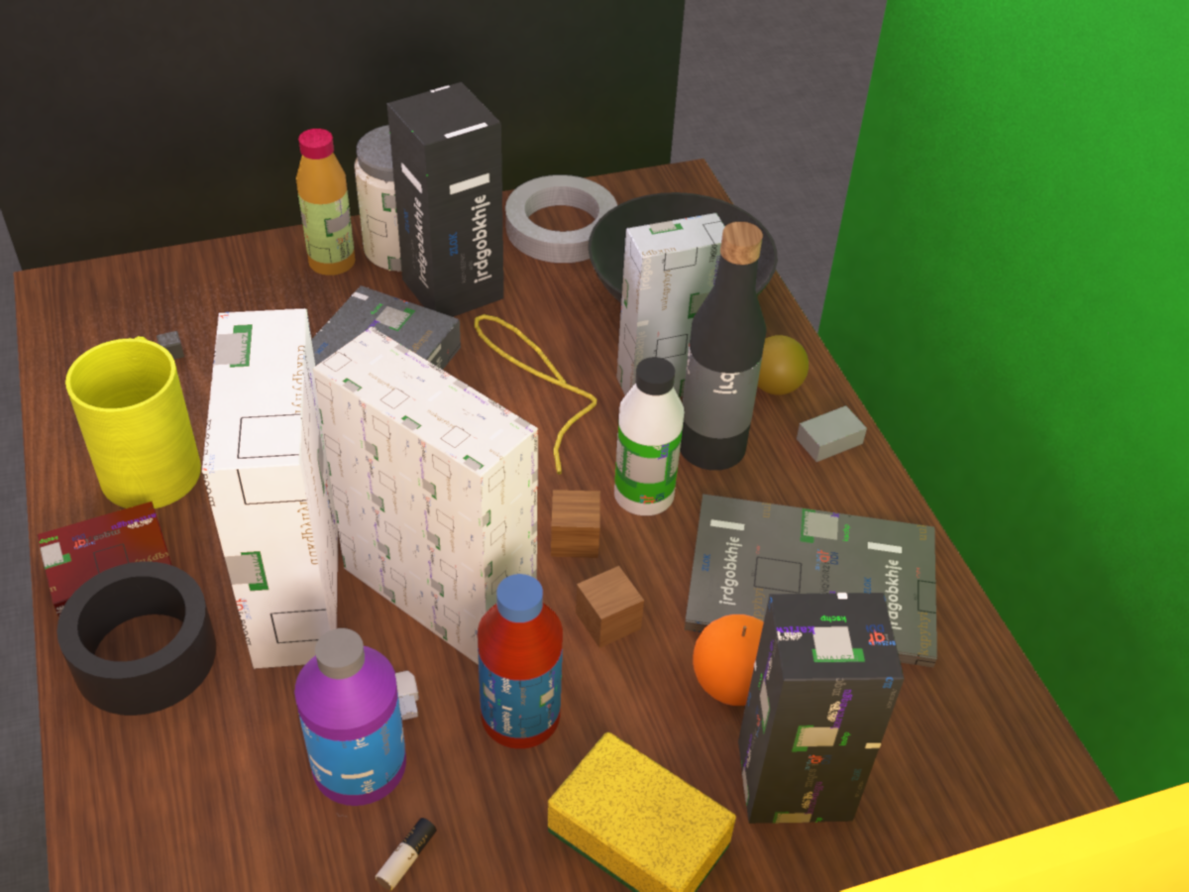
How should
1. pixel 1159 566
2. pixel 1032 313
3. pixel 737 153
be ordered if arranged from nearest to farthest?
pixel 1159 566 < pixel 1032 313 < pixel 737 153

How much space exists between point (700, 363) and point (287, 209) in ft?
2.041

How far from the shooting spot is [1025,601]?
1407 millimetres

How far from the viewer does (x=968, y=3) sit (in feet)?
4.206

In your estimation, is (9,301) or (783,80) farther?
(783,80)

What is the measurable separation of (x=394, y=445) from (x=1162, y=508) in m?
0.672

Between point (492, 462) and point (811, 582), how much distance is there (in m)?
0.328

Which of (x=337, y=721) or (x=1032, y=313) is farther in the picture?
(x=1032, y=313)

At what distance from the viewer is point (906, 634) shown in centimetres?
103.7

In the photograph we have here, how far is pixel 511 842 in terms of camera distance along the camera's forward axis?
3.024ft

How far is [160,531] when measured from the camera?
106.3 centimetres

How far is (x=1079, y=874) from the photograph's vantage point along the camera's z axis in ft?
2.243

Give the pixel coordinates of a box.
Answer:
(99,548)

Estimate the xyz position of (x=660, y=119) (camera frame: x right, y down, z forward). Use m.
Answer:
(0.076, -0.379, 1.572)

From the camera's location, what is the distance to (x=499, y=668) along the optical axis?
90.2 cm

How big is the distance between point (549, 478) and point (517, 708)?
0.268 m

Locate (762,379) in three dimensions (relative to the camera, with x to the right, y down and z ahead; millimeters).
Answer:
(149, -59, 1203)

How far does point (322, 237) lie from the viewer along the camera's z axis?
1.290 metres
